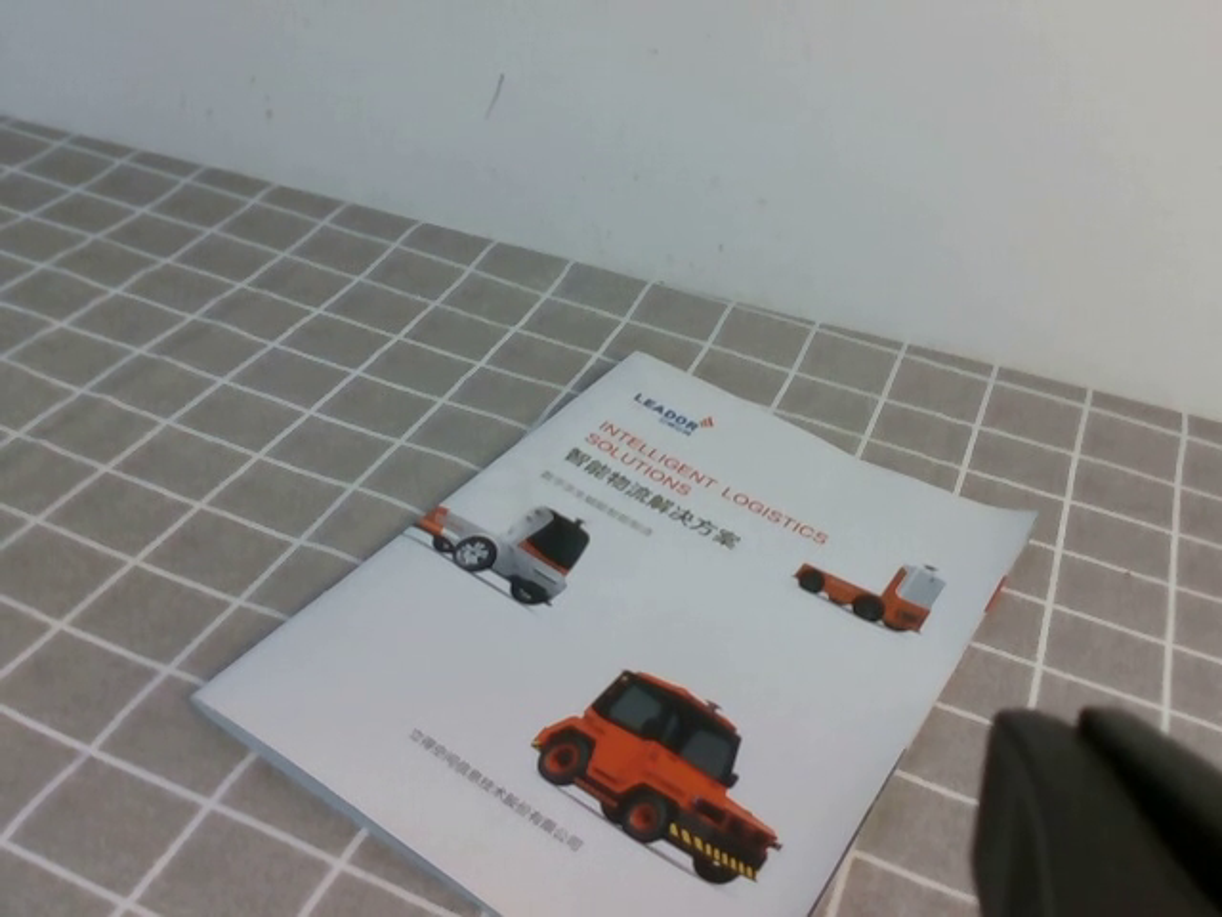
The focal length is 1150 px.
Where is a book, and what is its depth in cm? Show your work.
Pixel: (632, 633)
Opposite edges: (421, 515), (882, 786)
Span in the image = √((882 - 421)² + (786 - 515)²) = 535 px
True span ≈ 21.9 cm
Depth = focal length · true span / span in the image = 1150 · 21.9 / 535 = 47.1 cm
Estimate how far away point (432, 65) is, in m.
0.659
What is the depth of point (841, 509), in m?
0.539
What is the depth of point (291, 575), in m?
0.470
